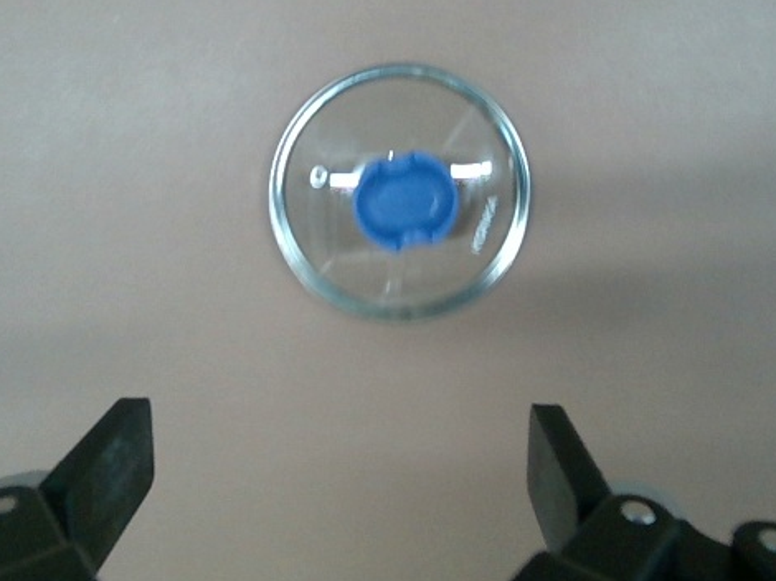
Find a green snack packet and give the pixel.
Not found.
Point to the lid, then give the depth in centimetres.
(397, 190), 37.6 centimetres
